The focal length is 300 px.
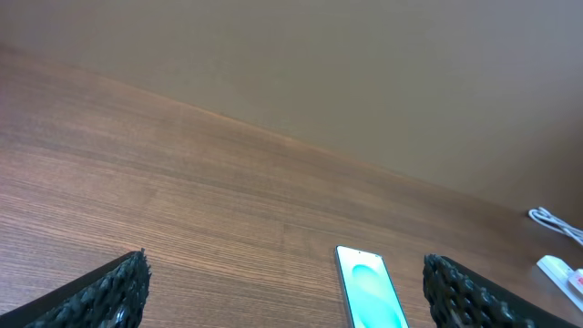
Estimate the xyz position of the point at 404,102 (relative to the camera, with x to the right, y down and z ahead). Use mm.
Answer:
(236, -130, 615)

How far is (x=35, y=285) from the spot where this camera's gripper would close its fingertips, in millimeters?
241

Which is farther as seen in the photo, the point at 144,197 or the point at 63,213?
the point at 144,197

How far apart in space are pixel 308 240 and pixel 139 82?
1.453 ft

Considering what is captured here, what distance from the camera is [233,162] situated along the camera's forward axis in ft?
1.552

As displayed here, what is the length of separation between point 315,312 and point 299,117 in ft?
1.329

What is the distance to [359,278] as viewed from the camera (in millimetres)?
350

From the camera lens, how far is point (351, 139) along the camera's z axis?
0.652 metres

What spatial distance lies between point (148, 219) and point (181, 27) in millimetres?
366

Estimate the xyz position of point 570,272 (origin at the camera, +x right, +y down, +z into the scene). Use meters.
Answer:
(0.507, 0.197, 0.533)

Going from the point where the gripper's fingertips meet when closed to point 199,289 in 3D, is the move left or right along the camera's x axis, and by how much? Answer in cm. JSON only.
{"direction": "left", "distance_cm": 8.4}

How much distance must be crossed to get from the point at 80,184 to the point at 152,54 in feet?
1.030

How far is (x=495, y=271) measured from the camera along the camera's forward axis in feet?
1.612

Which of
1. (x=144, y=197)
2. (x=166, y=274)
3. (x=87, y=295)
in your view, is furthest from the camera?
(x=144, y=197)

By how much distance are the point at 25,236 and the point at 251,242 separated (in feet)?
0.679

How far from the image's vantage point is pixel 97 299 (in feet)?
0.233

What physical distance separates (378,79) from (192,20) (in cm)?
36.5

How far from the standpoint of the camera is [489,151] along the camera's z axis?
2.259 ft

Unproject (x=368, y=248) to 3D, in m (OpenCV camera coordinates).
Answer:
(0.108, 0.118, 0.417)

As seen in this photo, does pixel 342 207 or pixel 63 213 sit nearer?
pixel 63 213

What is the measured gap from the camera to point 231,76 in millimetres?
568

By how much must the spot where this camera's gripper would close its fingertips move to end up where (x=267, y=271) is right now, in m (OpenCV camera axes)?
(-0.026, 0.082, 0.222)

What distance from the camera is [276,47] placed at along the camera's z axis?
1.793ft

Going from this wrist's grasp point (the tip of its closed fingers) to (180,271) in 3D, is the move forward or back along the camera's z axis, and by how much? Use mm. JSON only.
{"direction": "forward", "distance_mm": 184}

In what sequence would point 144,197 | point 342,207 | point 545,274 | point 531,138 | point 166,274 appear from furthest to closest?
point 531,138 > point 545,274 > point 342,207 > point 144,197 > point 166,274

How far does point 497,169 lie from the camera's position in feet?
2.352

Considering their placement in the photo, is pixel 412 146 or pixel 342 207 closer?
pixel 342 207
